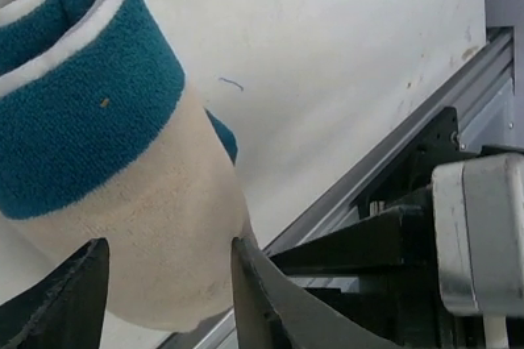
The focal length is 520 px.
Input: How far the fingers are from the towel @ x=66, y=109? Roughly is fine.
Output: 6 cm
